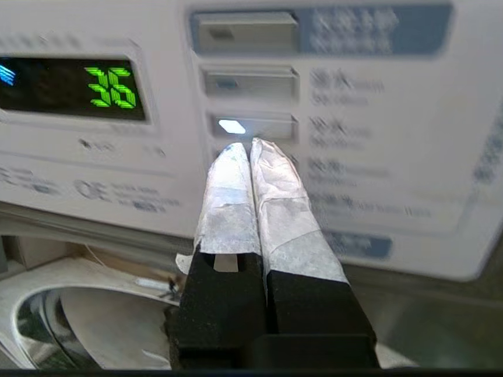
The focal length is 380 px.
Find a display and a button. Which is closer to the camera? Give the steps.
Display: at (80, 87), depth: about 14.3 cm
Button: at (230, 32), depth: about 10.9 cm
Depths: 10.9 < 14.3
Closer to the camera: button
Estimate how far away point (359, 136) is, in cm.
12.0
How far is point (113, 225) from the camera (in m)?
0.193
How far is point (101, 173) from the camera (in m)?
0.170
